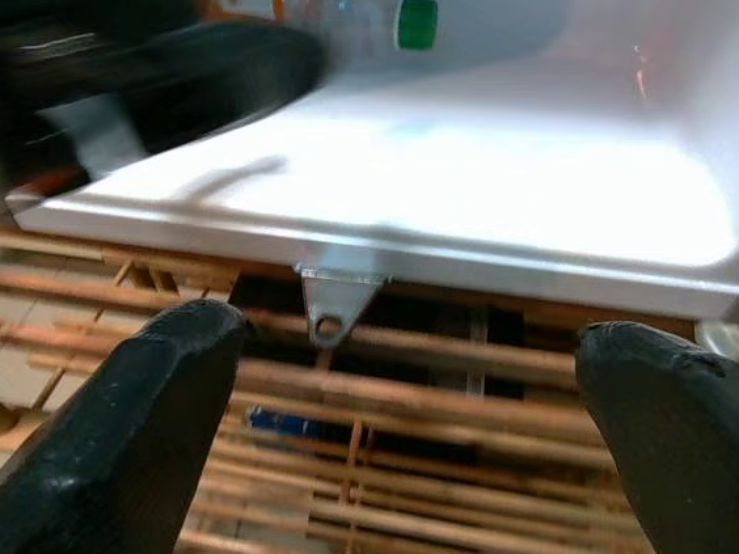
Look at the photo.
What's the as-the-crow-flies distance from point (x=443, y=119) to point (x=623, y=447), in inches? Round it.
9 in
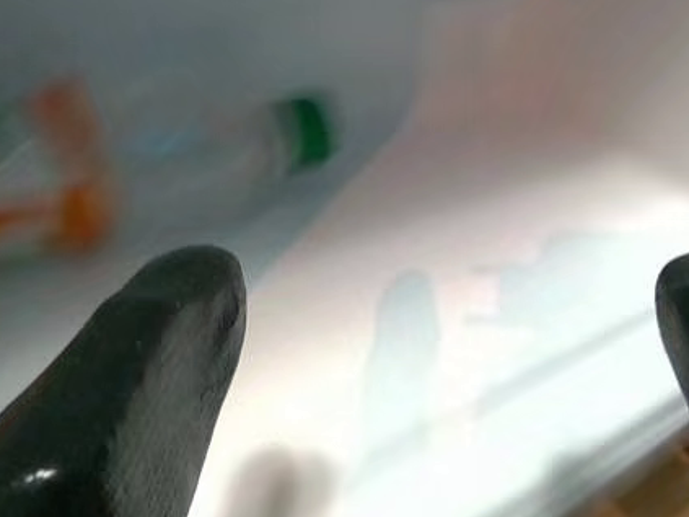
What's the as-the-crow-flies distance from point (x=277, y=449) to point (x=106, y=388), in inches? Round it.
5 in
